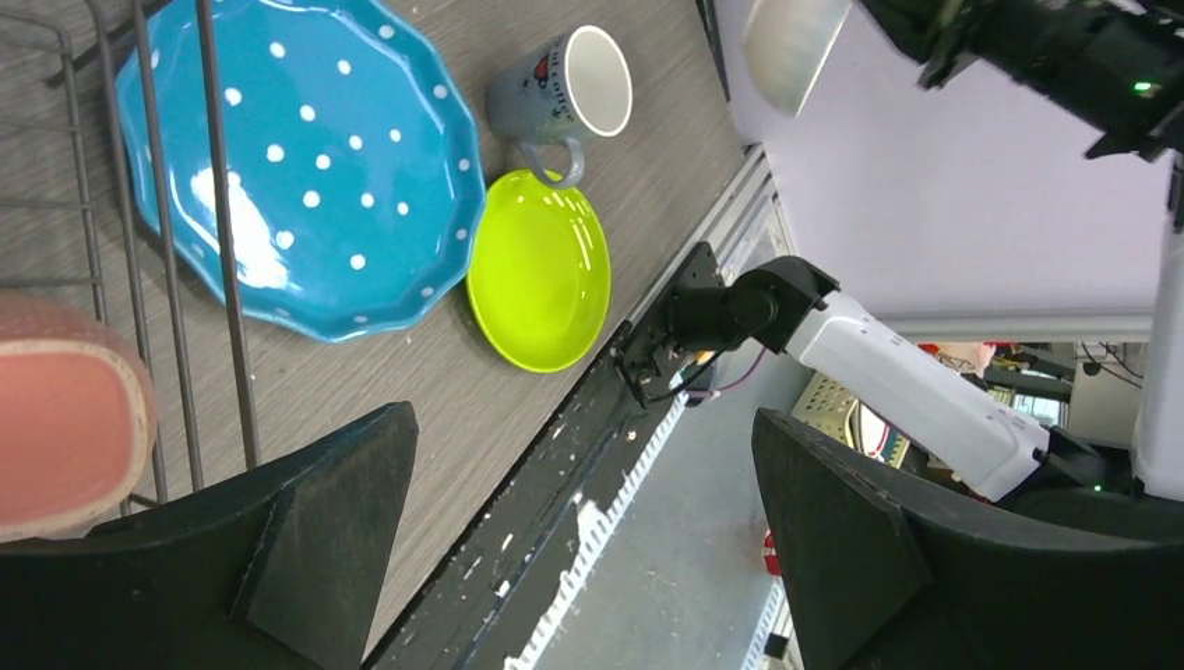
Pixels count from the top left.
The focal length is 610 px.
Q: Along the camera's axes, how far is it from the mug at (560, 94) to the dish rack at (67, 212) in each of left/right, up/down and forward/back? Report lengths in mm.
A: left: 204 / down: 97 / back: 118
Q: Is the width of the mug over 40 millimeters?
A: yes
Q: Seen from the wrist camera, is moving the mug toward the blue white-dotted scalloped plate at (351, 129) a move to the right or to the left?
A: left
